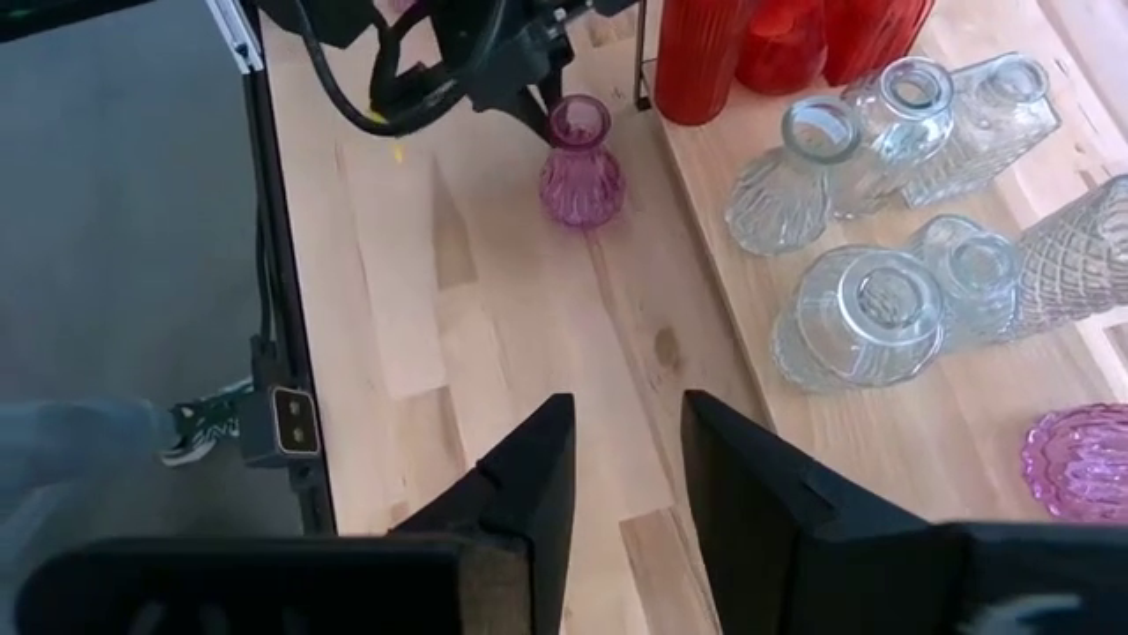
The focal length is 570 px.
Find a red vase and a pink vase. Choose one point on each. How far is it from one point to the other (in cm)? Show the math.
Red vase: at (875, 27), depth ≈ 37.0 cm
Pink vase: at (582, 175), depth ≈ 39.9 cm
Gap across the image ≈ 21.1 cm
Depth gap = 39.9 - 37.0 = 2.9 cm
Distance = √(gap across the image² + depth gap²) = √(21.1² + 2.9²) = 21.3 cm
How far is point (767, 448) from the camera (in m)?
0.080
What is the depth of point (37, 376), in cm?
133.3
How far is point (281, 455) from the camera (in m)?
0.349
